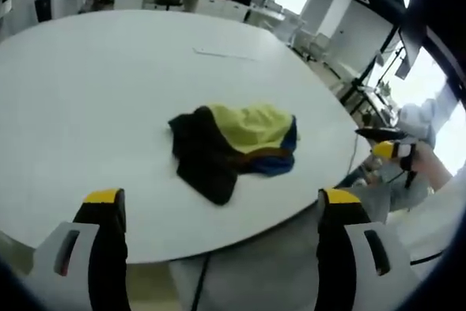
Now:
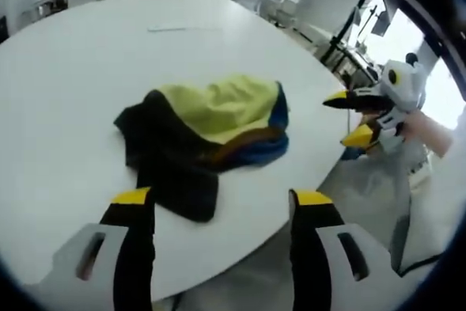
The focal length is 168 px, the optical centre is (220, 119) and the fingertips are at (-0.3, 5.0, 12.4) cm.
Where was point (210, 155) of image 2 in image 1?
[235, 159]
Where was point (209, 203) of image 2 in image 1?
[228, 192]
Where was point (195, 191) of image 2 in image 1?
[220, 182]
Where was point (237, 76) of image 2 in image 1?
[263, 105]
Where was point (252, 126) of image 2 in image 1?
[268, 145]
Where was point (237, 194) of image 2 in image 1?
[249, 191]
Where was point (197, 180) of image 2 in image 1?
[226, 173]
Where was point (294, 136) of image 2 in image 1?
[300, 159]
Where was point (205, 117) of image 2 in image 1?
[236, 132]
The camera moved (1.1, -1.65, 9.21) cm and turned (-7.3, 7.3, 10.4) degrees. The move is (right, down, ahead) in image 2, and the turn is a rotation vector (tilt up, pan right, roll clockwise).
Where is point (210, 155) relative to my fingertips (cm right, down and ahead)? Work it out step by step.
Same point in image 1: (235, 159)
Lens distortion: small
Corrected for the turn = (235, 159) rotated by (7.3, -7.3, -10.4) degrees = (218, 136)
Disparity in y = 136 - 155 = -19 px
Pixels from centre = 136 - 119 = 17 px
Depth = (focal length * move down - pixels from centre * move ahead) / disparity = (168 * (-1.65) - 17 * 9.21) / (-19) = (-277.2 - 156.57) / (-19) = -433.77 / (-19) = 22.8 cm
Right of the camera = (x - centre x) * depth / focal length = (210 - 220) * 22.8 / 168 = -1.4 cm
Down from the camera = (y - centre y) * depth / focal length = (155 - 119) * 22.8 / 168 = 4.9 cm
From the fingertips = (right, down, depth) - fingertips = (-1.4, 4.9, 22.8) - (-0.3, 5.0, 12.4) = (-1.1, -0.1, 10.4) cm
Between the fingers? no
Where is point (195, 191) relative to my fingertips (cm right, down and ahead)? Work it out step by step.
Same point in image 1: (220, 182)
Lens distortion: too large to triangulate
Depth by eye: about 19.3 cm
Right of the camera: about -3.0 cm
Down from the camera: about 8.9 cm
From the fingertips = (right, down, depth) - fingertips = (-3.0, 8.9, 19.3) - (-0.3, 5.0, 12.4) = (-2.7, 3.9, 6.9) cm
Between the fingers? no
